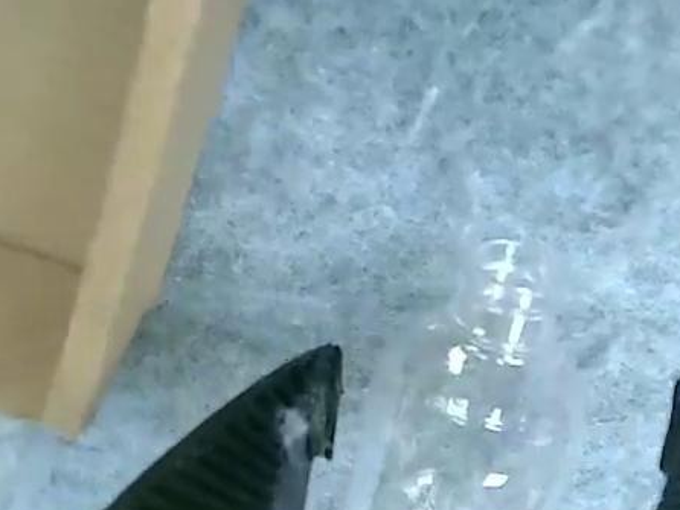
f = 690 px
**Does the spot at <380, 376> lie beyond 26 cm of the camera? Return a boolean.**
False

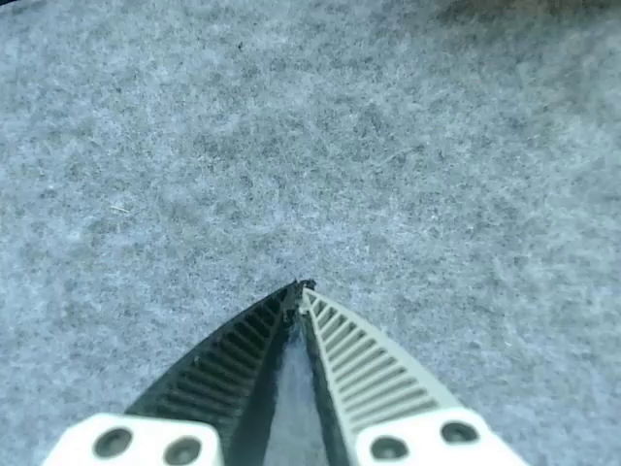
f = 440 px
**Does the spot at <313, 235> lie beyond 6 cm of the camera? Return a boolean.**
True

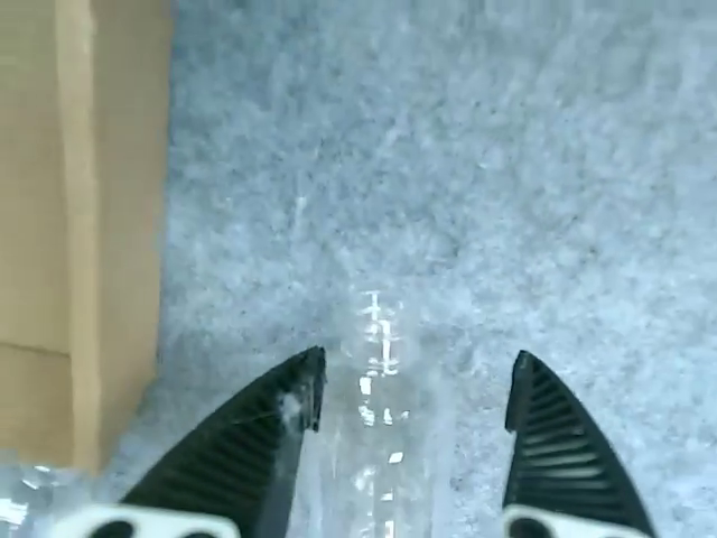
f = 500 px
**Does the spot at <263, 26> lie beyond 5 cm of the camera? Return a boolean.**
True

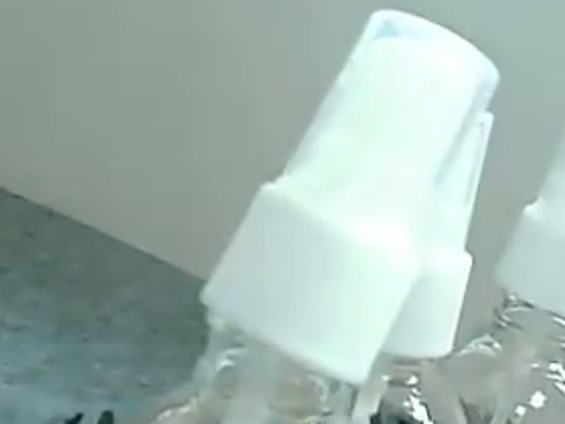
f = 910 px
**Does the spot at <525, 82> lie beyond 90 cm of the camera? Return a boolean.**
False

